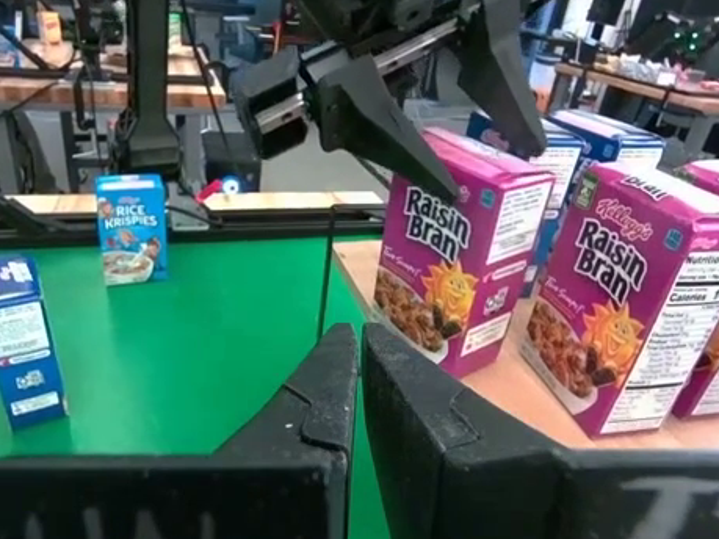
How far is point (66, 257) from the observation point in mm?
631

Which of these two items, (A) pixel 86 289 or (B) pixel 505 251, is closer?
(B) pixel 505 251

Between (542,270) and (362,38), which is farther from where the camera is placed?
(542,270)

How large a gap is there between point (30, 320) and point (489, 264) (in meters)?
0.324

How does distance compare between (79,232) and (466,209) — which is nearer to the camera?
(466,209)

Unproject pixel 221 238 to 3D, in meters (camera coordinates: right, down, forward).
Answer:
(-0.200, -0.044, 0.723)

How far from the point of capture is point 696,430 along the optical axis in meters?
0.288

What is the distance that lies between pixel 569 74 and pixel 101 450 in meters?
3.987

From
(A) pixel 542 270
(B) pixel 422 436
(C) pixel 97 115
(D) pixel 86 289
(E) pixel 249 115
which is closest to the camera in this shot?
(B) pixel 422 436

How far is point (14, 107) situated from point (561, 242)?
169.0 cm

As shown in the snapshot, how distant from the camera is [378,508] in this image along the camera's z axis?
38.3 centimetres

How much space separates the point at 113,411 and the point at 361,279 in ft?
0.803

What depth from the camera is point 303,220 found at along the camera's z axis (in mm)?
799

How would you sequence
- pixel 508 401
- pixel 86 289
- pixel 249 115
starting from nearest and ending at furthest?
pixel 249 115 < pixel 508 401 < pixel 86 289

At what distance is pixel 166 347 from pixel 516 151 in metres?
0.393

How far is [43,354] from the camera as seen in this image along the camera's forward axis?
0.375m

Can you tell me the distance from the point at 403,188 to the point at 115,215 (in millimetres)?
400

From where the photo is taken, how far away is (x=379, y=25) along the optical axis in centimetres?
24.8

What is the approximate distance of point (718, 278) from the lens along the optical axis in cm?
23.0

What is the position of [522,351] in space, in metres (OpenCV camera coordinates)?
(0.100, 0.051, 0.325)

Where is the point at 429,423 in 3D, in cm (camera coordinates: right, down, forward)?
(0.9, 2.0, 6.6)

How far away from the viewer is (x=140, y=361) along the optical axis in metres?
0.483

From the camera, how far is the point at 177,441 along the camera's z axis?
40.8 centimetres
